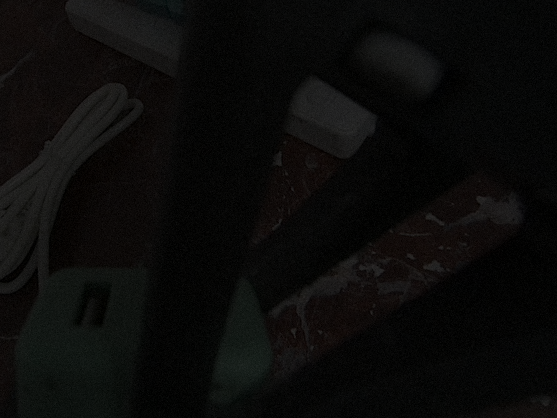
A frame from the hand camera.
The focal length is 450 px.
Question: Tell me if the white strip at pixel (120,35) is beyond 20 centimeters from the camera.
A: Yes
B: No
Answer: A: Yes

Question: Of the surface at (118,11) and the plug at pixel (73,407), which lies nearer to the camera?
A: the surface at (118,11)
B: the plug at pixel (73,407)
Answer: B: the plug at pixel (73,407)

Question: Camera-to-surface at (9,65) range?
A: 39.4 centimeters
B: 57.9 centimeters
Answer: A: 39.4 centimeters

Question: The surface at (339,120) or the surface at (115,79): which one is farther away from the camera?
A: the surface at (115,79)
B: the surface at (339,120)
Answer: A: the surface at (115,79)

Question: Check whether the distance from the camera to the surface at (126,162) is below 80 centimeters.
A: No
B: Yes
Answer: B: Yes

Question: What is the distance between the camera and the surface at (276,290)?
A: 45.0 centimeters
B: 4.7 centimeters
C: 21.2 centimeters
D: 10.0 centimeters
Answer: D: 10.0 centimeters

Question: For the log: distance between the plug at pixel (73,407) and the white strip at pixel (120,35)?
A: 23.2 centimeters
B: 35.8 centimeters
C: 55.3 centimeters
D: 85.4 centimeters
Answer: B: 35.8 centimeters

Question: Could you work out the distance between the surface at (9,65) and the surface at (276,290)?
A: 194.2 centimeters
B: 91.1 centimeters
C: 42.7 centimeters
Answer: C: 42.7 centimeters

